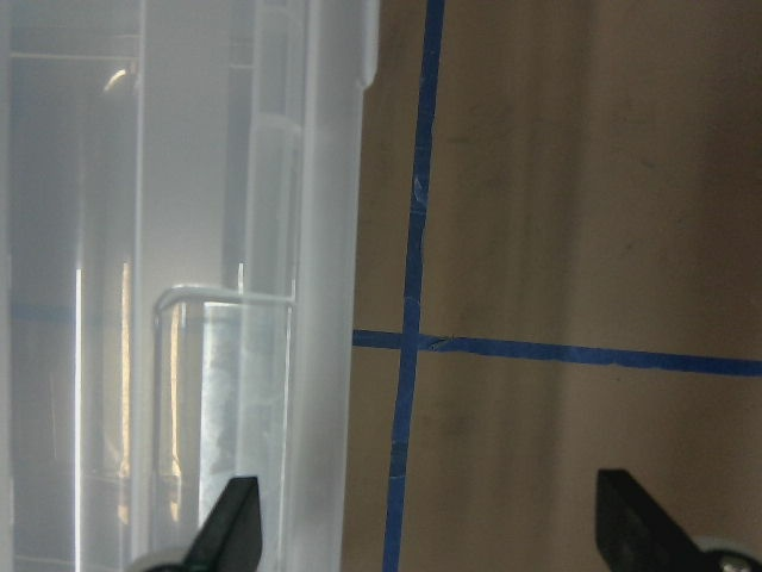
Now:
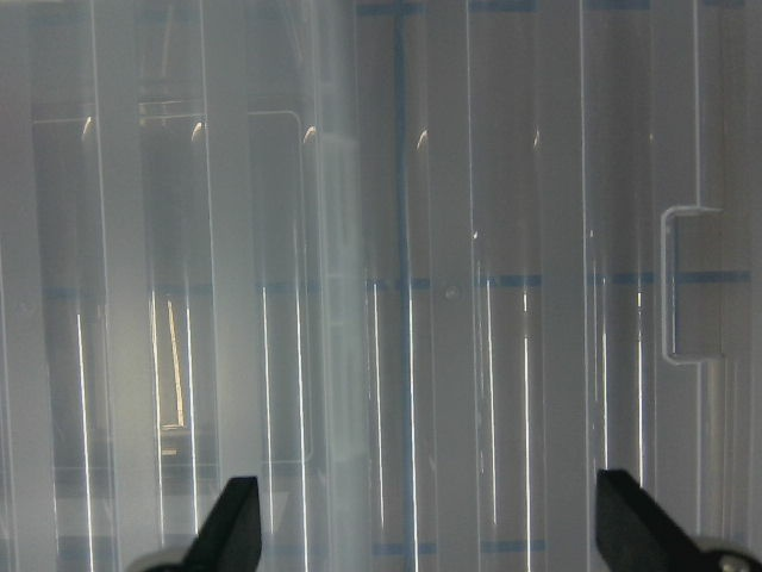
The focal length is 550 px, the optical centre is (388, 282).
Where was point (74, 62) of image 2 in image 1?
out of view
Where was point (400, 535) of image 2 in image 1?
out of view
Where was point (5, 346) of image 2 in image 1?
out of view
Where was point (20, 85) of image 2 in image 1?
out of view
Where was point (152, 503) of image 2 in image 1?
out of view
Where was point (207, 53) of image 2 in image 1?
out of view
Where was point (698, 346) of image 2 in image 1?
out of view
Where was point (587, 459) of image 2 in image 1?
out of view
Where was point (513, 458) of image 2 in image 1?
out of view
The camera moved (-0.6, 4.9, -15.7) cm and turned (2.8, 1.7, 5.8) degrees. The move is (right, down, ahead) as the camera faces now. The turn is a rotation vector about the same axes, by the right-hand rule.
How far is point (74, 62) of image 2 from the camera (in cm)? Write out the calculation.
In image 1: out of view, so can't triangulate
Depth: about 47.4 cm
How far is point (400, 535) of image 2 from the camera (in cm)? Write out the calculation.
In image 1: out of view, so can't triangulate
Depth: about 49.5 cm
